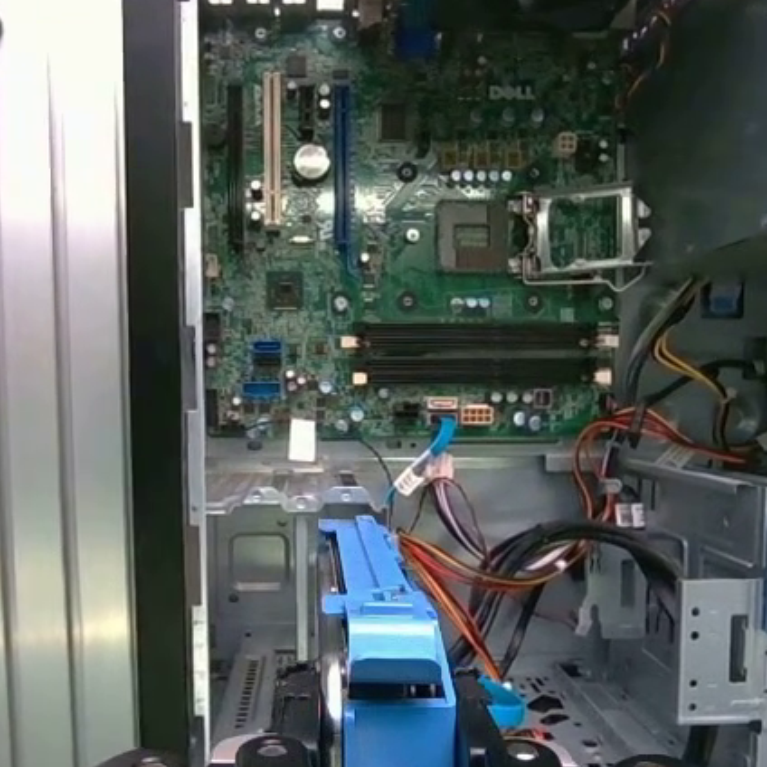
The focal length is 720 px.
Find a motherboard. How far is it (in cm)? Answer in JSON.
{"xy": [380, 161], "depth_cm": 41.6}
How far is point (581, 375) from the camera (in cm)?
42.2
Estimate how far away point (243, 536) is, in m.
0.443
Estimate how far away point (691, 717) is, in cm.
29.1
